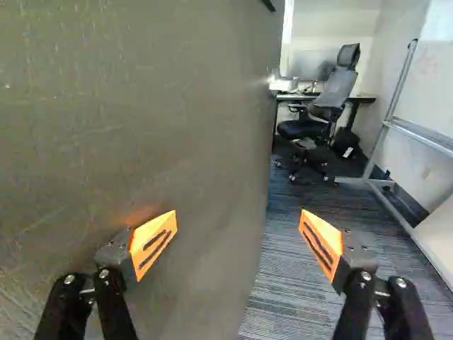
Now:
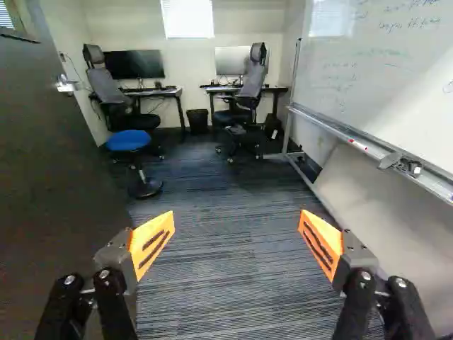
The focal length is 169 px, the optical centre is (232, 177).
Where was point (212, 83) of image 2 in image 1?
[279, 91]
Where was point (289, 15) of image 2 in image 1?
[385, 15]
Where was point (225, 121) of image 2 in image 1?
[294, 133]
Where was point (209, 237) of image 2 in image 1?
[267, 276]
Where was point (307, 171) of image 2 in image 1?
[400, 209]
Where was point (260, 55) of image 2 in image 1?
[351, 59]
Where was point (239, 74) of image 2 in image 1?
[313, 81]
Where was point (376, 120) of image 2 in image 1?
out of view
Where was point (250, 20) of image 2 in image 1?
[335, 21]
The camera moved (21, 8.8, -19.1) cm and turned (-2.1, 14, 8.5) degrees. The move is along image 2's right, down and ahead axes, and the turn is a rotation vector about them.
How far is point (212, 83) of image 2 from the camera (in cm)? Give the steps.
In image 1: (279, 91)
Lens distortion: small
With the camera's turn undone = (279, 91) rotated by (2.1, -14, -8.5) degrees = (224, 83)
Parallax in x = 224 - 212 = 12 px
Pixels from centre = 224 - 232 = -8 px
Depth = (focal length * move right - pixels from centre * move ahead) / parallax = (169 * 21 - (-8) * (-19.1)) / 12 = (3549 - 152.8) / 12 = 3396.2 / 12 = 283.0 cm
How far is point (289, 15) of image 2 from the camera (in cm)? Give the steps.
In image 1: (385, 15)
Lens distortion: too large to triangulate
Estimated depth ≈ 236.0 cm
